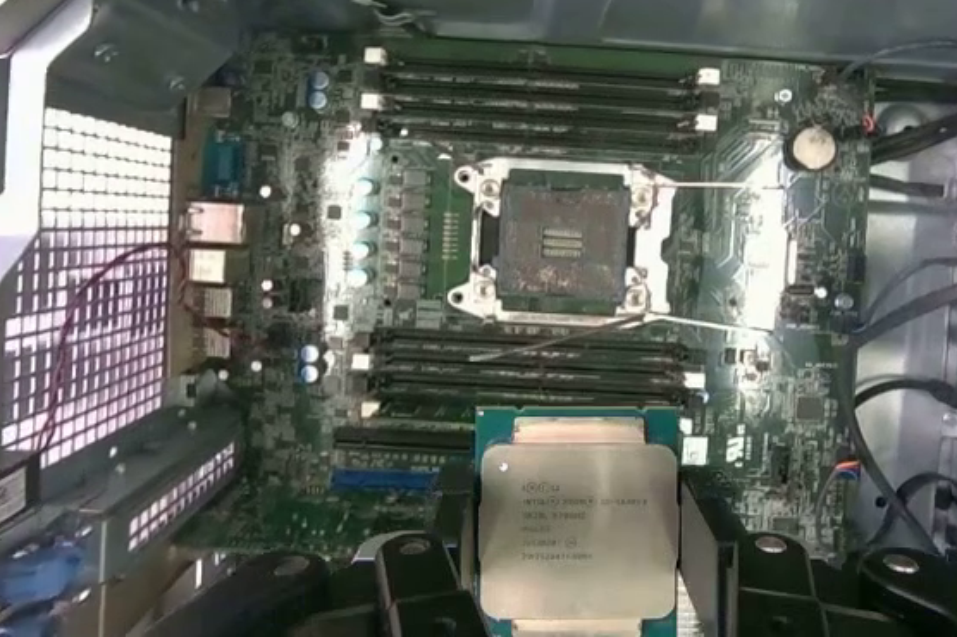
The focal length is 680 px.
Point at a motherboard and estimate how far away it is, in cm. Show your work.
Location: (487, 224)
Endpoints: (200, 292), (855, 307)
Apparent size = sqrt((855 - 200)^2 + (307 - 292)^2) = 655 px
True size: about 30.2 cm
Depth = focal length * true size / apparent size = 680 * 30.2 / 655 = 31.4 cm
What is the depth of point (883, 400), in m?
0.339
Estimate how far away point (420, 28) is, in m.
0.315
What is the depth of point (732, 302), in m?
0.322
